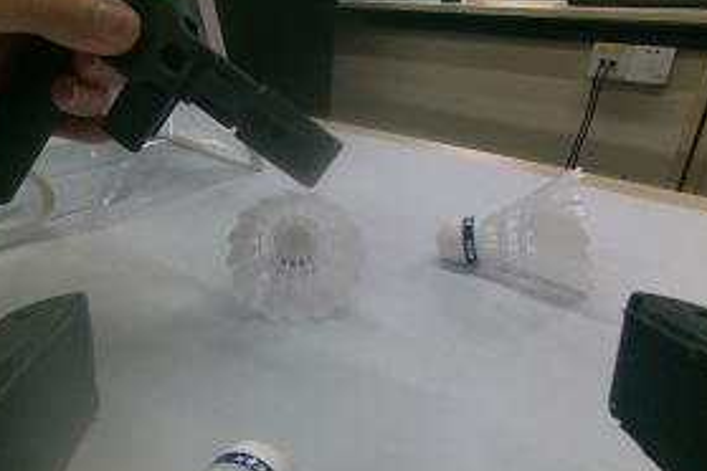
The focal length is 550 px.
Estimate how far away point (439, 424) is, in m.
0.204
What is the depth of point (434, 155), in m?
0.501
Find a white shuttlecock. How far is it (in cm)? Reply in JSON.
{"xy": [295, 259], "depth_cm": 26.8}
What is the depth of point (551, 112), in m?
1.450
